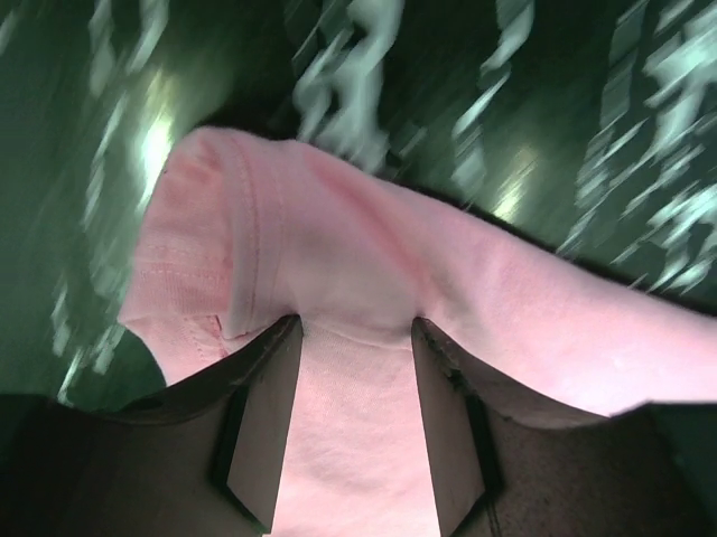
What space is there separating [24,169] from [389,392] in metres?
0.138

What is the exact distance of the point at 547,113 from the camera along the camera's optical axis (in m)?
0.128

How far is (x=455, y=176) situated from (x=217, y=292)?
81mm

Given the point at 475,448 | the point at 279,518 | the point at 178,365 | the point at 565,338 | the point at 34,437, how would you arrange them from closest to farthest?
1. the point at 34,437
2. the point at 475,448
3. the point at 178,365
4. the point at 565,338
5. the point at 279,518

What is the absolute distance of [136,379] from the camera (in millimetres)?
154

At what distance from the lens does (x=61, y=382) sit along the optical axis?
0.493ft

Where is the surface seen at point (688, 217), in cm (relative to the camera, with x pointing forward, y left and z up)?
(15.3, -11.6, 2.0)

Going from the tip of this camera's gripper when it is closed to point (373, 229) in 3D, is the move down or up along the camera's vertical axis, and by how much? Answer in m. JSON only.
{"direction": "up", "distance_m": 0.032}

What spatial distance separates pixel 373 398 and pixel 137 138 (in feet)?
0.400

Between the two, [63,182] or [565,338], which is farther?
[565,338]

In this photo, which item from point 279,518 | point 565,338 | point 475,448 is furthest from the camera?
point 279,518

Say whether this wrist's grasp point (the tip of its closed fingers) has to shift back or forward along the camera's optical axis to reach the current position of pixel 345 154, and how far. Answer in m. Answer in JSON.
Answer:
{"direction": "back", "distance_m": 0.023}

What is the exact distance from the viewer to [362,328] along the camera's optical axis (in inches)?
5.95

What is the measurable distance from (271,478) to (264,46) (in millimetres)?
110

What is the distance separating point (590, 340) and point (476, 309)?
54 mm

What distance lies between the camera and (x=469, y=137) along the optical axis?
0.422ft

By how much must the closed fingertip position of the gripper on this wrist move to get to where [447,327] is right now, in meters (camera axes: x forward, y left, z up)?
(0.008, -0.033, 0.000)

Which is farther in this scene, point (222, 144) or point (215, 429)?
point (222, 144)

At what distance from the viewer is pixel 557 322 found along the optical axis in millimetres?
164

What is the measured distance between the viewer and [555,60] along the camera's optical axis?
0.121m

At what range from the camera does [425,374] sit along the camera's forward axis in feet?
0.414

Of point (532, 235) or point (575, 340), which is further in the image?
point (575, 340)

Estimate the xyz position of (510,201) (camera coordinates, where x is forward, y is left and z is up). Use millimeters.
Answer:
(141, -48, 23)

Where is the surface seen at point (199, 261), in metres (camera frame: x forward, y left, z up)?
(0.130, 0.048, 0.003)

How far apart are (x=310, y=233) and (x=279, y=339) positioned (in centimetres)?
3.3

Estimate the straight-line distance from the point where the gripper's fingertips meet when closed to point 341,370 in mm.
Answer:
23

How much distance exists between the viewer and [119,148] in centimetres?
11.7
